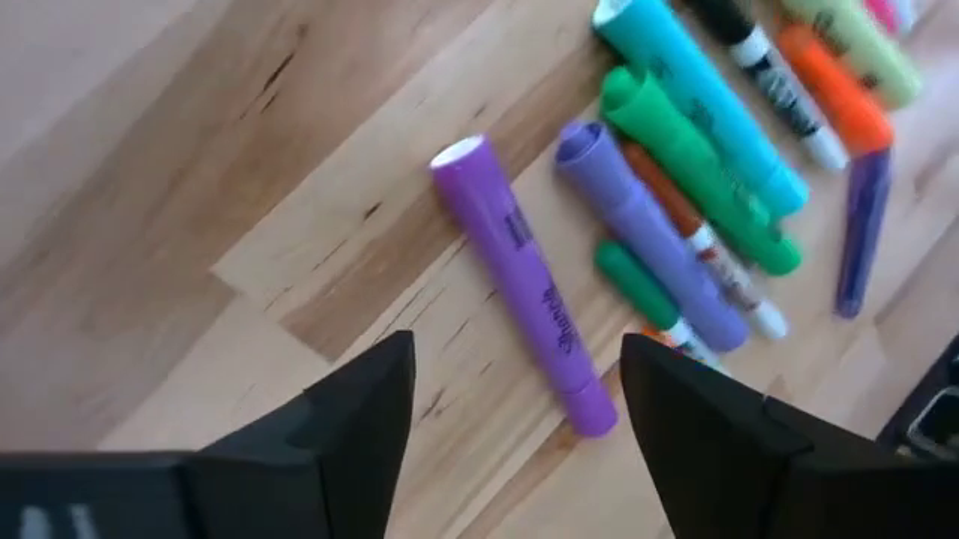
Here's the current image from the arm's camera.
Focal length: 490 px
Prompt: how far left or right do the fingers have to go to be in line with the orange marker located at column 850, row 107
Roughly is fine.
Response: right 6 in

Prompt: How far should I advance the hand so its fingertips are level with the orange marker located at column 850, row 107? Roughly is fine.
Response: approximately 5 in

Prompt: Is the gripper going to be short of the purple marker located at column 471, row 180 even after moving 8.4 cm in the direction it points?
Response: no

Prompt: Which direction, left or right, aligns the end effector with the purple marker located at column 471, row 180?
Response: left

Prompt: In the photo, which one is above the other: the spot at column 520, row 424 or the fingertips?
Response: the fingertips

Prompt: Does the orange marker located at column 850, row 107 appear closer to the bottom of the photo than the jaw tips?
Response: no

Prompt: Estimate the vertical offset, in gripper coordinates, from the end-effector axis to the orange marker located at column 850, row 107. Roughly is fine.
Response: up 2 in

